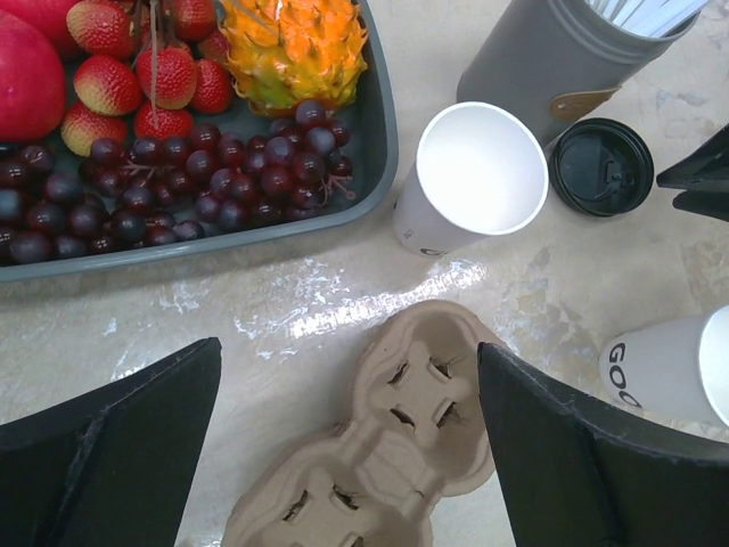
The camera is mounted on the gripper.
Query: How far from the camera would you say the fruit tray @ (385,137) is? I need it in mm. Tell me briefly.
Result: Seen from the camera, the fruit tray @ (385,137) lies at a depth of 319 mm.
Query: please estimate depth for the spot at pixel (168,514)
I need it in mm. Tell me briefly.
Result: The distance between the lens and the spot at pixel (168,514) is 108 mm.
Query: what depth is the spot at pixel (334,81) at
I need it in mm. Tell me briefly.
Result: Looking through the camera, the spot at pixel (334,81) is about 296 mm away.
Query: What is the depth value of the spot at pixel (211,83)? I need it in mm. Tell me briefly.
Result: The distance between the lens and the spot at pixel (211,83) is 317 mm.
